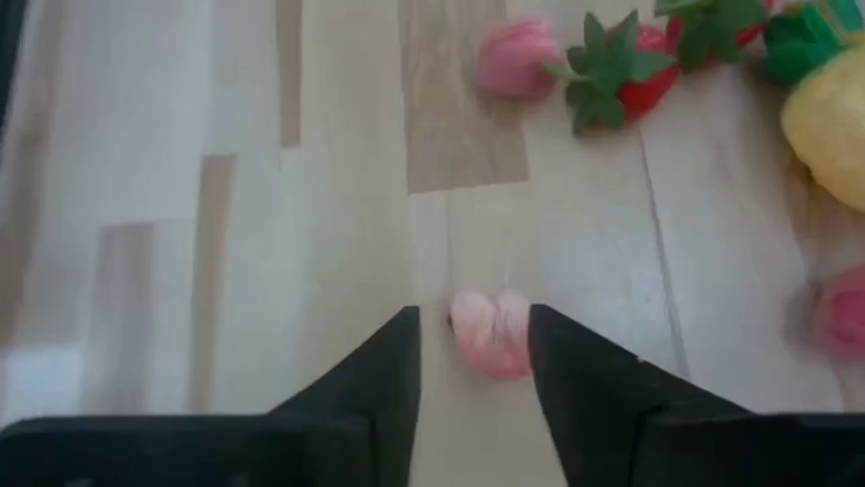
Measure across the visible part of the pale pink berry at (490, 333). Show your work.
True span ~ 2.5 cm
Endpoints: (490, 295), (490, 375)
Span in pixels = 375 - 295 = 80 px
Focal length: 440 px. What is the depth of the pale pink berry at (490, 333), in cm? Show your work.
Depth = focal length * true span / span in pixels = 440 * 2.5 / 80 = 13.8 cm
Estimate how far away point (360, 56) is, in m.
0.188
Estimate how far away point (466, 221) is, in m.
0.165
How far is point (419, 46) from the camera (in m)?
0.186
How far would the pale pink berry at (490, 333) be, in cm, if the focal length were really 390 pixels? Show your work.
Depth = focal length * true span / span in pixels = 390 * 2.5 / 80 = 12.2 cm
